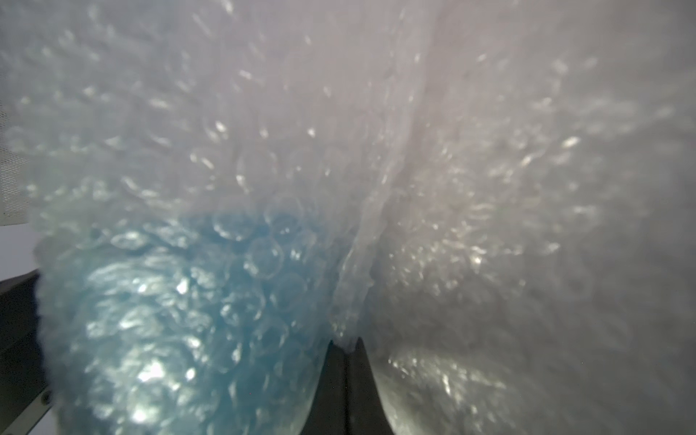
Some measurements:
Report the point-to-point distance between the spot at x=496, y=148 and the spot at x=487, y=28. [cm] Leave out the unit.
2.7
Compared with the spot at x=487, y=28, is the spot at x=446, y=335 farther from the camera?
Yes.
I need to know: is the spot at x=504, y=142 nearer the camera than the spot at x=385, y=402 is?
Yes.
